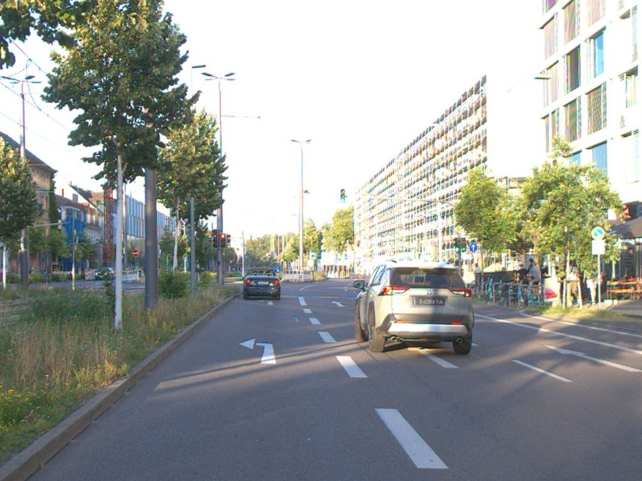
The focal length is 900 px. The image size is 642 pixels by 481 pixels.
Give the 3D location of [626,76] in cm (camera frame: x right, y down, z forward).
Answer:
(1491, -764, 4526)

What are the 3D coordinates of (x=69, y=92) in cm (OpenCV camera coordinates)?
(-497, -279, 1764)

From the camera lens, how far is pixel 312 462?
7.18 m

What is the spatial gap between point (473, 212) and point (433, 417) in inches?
1512

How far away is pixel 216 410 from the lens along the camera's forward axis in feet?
31.5

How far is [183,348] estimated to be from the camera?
16575 mm

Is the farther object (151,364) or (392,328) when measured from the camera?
(392,328)

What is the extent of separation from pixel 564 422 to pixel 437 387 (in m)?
2.85

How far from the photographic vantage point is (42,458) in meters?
6.66

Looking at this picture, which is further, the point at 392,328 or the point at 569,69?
the point at 569,69

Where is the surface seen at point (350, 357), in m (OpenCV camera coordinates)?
(0.52, 1.94, 15.76)

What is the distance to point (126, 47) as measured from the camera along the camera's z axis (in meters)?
17.5

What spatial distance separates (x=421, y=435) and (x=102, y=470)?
3.15 meters

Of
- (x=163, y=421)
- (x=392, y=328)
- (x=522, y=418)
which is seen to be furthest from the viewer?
(x=392, y=328)

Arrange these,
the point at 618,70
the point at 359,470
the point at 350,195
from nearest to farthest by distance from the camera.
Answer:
the point at 359,470
the point at 618,70
the point at 350,195

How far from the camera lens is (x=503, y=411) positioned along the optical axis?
1017 centimetres

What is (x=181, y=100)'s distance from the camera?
18857 millimetres

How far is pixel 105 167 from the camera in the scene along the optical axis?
1893 cm

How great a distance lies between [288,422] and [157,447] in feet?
5.76

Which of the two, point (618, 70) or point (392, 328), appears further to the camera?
point (618, 70)

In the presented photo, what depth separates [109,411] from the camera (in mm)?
9246

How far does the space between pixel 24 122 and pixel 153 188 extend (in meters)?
33.9

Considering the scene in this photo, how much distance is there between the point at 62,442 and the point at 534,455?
13.0ft
